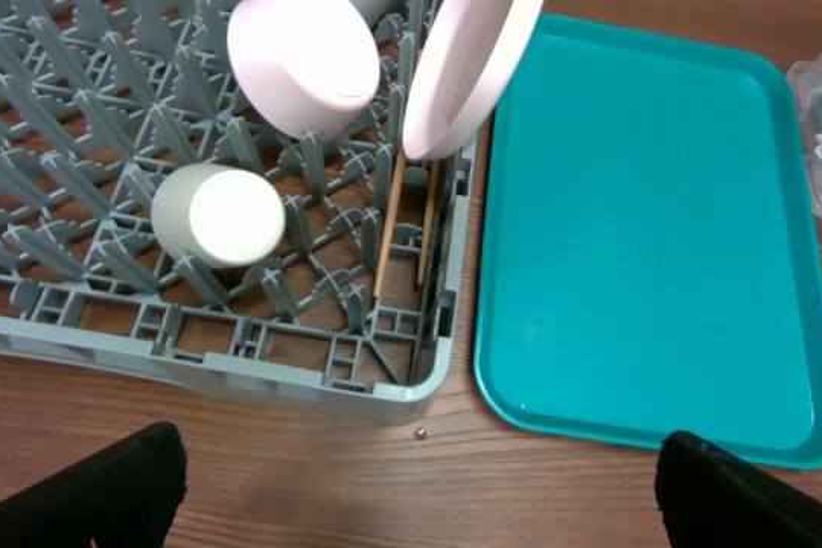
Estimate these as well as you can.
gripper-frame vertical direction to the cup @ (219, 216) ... Down
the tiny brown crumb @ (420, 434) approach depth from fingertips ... 8.1in
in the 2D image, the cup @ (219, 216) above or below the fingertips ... Above
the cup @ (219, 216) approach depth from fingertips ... 8.1in
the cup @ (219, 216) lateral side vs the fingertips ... Left
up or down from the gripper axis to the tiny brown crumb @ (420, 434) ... Down
